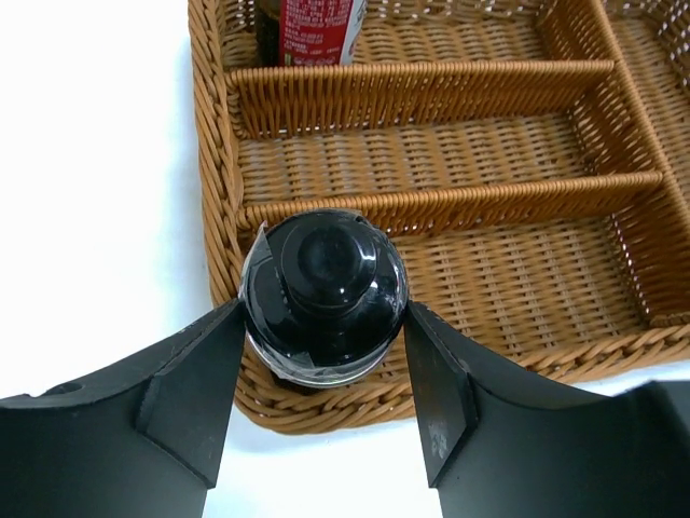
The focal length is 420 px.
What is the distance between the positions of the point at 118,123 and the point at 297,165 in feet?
0.412

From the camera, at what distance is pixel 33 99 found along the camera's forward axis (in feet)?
0.918

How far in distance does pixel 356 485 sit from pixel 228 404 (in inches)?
6.27

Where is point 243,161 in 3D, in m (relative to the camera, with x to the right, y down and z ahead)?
(-0.061, -0.068, 0.274)

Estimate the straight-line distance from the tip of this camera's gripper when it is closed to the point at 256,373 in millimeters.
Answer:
57

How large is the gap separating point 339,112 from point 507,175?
0.128 metres

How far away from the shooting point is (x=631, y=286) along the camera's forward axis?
282mm

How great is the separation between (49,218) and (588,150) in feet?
1.212

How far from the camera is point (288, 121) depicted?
0.888 feet

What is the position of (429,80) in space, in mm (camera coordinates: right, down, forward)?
(57, -114, 258)

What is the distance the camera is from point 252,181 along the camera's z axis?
10.63 inches

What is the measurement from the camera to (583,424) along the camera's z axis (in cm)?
3.6

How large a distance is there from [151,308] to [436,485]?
21.4 centimetres

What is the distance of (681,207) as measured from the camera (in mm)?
245

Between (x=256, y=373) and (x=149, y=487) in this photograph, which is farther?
(x=256, y=373)

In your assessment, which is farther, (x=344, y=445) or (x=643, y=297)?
(x=643, y=297)

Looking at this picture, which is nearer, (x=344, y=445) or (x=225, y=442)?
(x=225, y=442)

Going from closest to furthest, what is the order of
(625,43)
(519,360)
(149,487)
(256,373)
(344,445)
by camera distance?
(149,487) < (256,373) < (519,360) < (344,445) < (625,43)

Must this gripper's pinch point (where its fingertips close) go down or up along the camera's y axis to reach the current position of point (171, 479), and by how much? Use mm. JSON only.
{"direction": "down", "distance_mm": 20}

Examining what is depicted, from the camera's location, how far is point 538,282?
10.93 inches

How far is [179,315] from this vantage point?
9.81 inches

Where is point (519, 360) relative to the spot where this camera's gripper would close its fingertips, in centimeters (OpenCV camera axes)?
(9.5, 3.1, 5.8)

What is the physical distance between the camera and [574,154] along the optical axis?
0.312m

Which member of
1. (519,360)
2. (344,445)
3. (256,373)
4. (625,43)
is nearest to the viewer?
(256,373)

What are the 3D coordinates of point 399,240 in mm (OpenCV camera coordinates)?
(40, -16, 269)

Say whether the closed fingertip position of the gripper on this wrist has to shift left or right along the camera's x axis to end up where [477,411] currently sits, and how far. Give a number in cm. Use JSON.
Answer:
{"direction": "right", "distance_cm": 2.3}

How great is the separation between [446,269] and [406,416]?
0.173 meters
